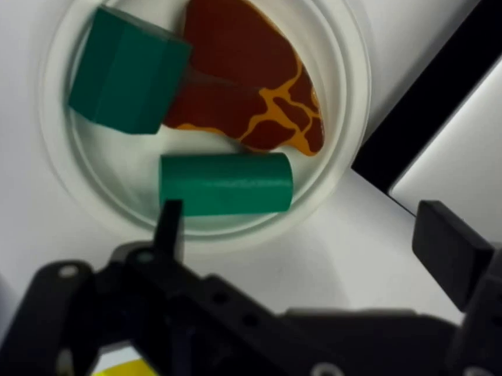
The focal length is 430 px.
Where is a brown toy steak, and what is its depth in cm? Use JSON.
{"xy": [237, 54], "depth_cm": 19.6}
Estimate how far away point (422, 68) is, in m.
0.227
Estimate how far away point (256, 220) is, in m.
0.232
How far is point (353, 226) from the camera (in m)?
0.249
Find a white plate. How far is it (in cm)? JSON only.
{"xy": [57, 114], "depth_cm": 18.9}
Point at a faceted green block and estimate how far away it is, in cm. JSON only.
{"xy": [130, 72], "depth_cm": 16.7}
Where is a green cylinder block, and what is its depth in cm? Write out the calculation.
Pixel: (226, 185)
Endpoints: (159, 185), (292, 183)
Span in the image = sqrt((292 - 159)^2 + (185 - 183)^2) = 133 px
Real span: about 6.4 cm
Depth = focal length * real span / span in the image = 430 * 6.4 / 133 = 20.7 cm
